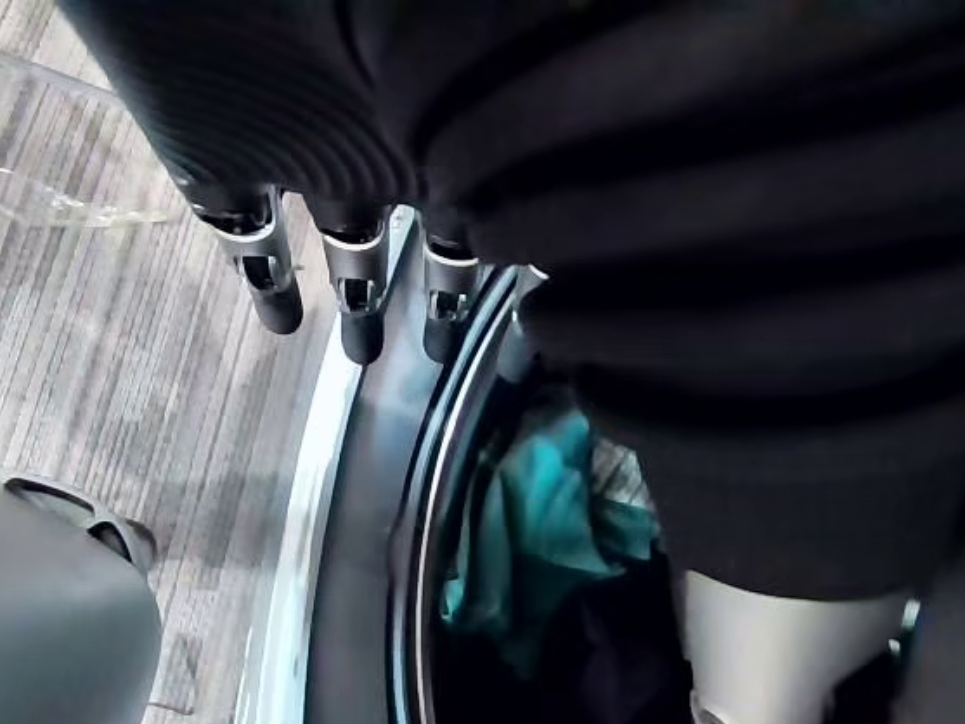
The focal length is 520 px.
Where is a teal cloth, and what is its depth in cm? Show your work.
Pixel: (539, 537)
Edges: (446, 622), (590, 480)
Size in the image = √((590 − 446)² + (622 − 480)²) = 202 px
Actual size ≈ 13.0 cm
Distance from the camera = focal length × actual size ÷ size in the image = 520 × 13.0 ÷ 202 = 33.5 cm
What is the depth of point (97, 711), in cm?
13.9
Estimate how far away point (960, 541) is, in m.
0.079
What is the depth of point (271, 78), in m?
0.062
